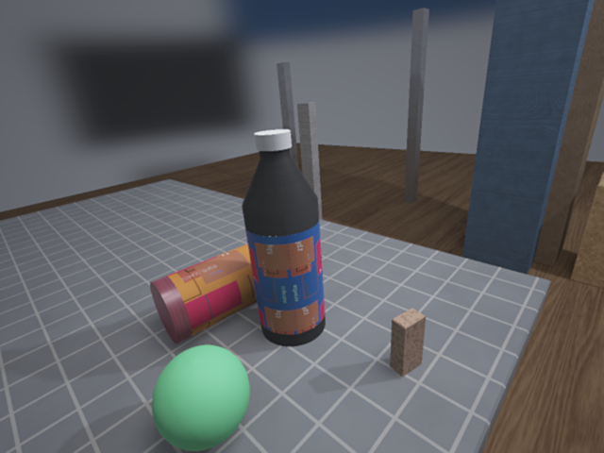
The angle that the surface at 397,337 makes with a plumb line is 0°.
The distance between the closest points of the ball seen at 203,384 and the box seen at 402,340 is 12 cm.
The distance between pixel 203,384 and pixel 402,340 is 15 cm.
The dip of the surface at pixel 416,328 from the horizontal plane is 90°.
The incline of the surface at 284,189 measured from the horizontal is 61°.
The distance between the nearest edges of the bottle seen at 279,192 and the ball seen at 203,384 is 6 cm.
